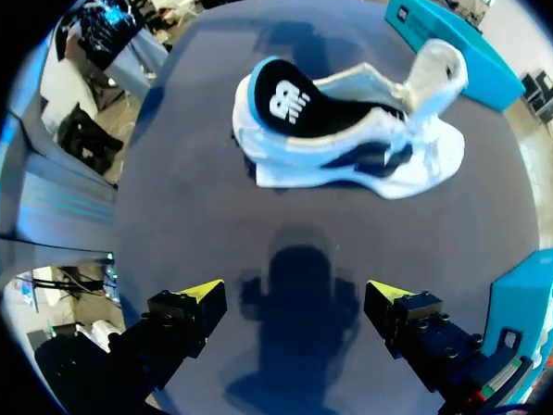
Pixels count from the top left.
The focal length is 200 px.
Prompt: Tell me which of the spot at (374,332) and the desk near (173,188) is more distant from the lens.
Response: The desk near (173,188)

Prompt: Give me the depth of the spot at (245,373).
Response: Approximately 0.187 m

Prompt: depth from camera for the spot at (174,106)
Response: Approximately 0.291 m

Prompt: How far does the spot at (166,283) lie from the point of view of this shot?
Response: Approximately 0.225 m

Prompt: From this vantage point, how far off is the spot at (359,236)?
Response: Approximately 0.208 m

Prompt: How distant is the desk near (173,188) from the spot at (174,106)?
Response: Approximately 0.170 m

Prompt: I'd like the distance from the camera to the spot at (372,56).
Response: Approximately 0.270 m

